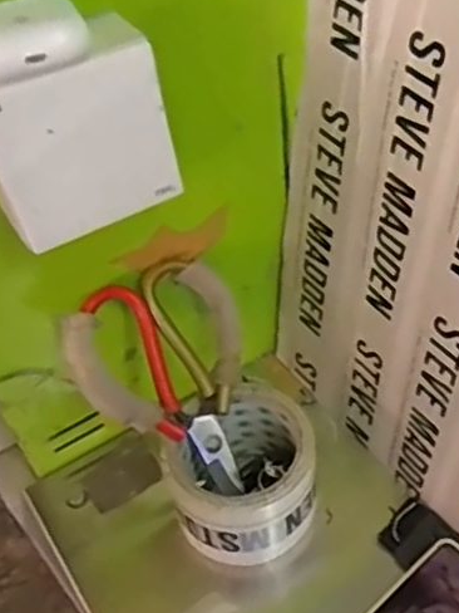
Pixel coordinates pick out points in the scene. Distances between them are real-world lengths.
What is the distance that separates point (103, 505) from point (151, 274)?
17.8 centimetres

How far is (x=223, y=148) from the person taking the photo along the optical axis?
1.613 ft

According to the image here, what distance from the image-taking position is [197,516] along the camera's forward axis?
1.578ft

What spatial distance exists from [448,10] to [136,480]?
0.387m

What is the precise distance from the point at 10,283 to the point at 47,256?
0.030 m

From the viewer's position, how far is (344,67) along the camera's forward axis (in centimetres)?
44.3

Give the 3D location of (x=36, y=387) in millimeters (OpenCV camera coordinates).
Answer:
(-125, 55, 532)

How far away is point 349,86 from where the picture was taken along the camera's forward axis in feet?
1.455

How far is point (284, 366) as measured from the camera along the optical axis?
632 millimetres

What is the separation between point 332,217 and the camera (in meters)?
0.496

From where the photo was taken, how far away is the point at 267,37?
453mm

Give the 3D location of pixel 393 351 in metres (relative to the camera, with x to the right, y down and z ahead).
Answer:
(0.108, 0.029, 0.490)

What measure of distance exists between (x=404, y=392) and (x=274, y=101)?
0.670 feet

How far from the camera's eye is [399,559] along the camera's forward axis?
49.8 centimetres

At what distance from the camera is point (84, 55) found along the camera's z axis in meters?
0.357

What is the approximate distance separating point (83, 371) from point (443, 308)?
22.1 centimetres

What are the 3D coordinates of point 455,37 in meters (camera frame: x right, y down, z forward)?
(0.109, -0.129, 0.359)
